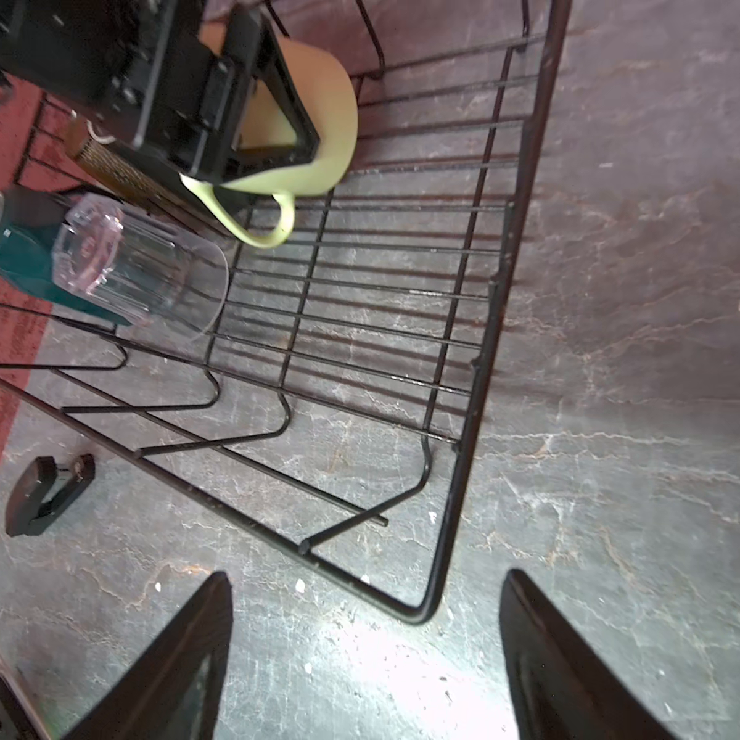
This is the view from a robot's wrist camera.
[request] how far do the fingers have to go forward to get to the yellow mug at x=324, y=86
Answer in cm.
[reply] 22.5 cm.
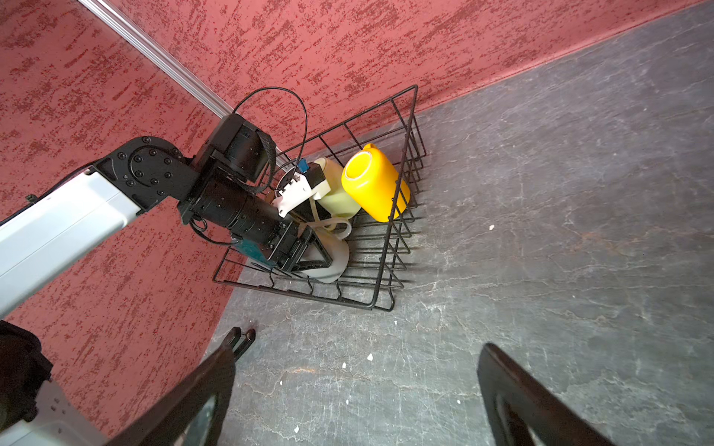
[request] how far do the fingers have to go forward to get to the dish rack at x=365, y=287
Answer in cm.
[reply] 27.3 cm.
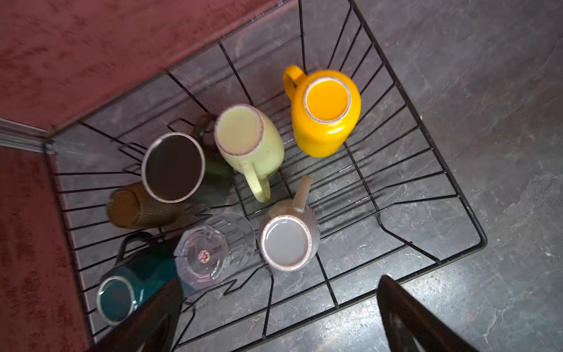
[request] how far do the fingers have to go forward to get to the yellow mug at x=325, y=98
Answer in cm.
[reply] 17.0 cm.
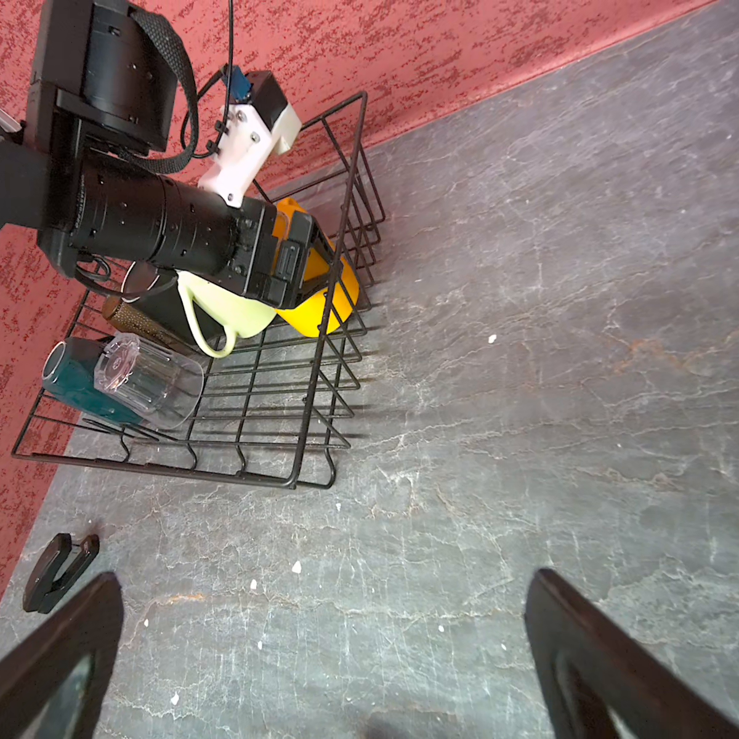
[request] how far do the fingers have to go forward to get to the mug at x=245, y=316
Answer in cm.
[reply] 35.8 cm.
